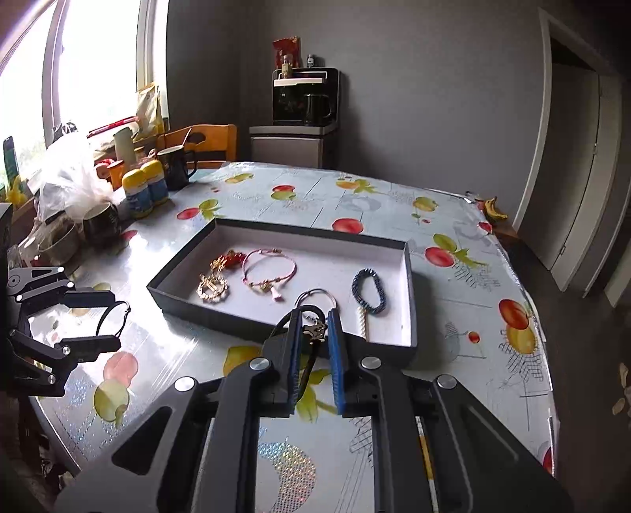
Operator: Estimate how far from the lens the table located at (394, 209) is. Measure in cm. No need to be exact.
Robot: approximately 49cm
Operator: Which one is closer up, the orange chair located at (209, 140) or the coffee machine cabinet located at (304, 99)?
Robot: the orange chair
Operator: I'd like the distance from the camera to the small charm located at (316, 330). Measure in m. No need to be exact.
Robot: approximately 0.13m
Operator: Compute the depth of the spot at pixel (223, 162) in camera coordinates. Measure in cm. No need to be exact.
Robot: approximately 79cm
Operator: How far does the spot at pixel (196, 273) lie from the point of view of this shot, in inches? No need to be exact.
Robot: approximately 12in
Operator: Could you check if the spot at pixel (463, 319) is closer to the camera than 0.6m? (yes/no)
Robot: yes
